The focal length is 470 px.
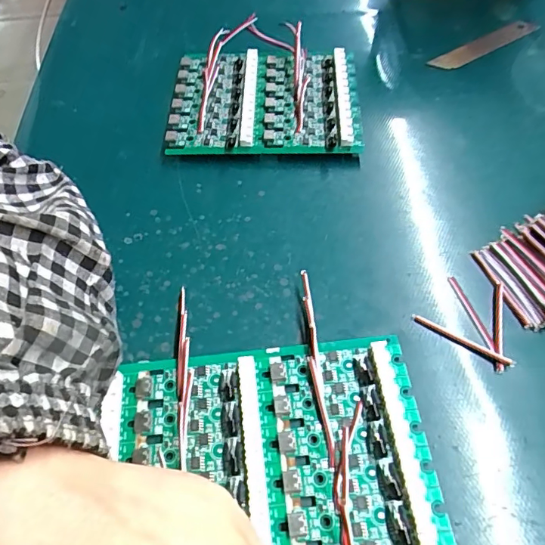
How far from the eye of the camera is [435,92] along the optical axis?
0.327m

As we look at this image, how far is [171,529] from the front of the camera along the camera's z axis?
0.135 meters

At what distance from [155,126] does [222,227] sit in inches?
3.86

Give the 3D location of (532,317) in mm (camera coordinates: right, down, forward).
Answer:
(126, 22, 230)

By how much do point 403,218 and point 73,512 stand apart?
0.218 metres

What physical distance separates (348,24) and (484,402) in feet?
0.990

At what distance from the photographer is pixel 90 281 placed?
0.684 feet

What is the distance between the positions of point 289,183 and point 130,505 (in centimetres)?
20.4

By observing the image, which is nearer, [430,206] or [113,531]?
[113,531]

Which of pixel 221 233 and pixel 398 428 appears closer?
pixel 398 428

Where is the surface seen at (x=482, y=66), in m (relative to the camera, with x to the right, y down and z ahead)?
(0.149, -0.146, 0.337)

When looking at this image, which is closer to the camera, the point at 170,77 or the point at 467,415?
the point at 467,415

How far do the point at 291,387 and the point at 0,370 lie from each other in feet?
0.397

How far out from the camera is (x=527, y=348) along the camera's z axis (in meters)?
0.228

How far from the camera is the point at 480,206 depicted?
0.273 metres

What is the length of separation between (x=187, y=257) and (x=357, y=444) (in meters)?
0.132

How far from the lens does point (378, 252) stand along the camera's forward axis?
0.852ft

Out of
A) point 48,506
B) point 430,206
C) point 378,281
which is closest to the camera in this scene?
point 48,506

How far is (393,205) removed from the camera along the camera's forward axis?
0.903ft

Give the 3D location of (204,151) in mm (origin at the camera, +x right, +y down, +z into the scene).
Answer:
(-43, -77, 298)

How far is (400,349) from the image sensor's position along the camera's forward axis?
0.226m

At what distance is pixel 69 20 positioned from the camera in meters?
0.397

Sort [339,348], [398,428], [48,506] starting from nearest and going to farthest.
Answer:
[48,506] → [398,428] → [339,348]
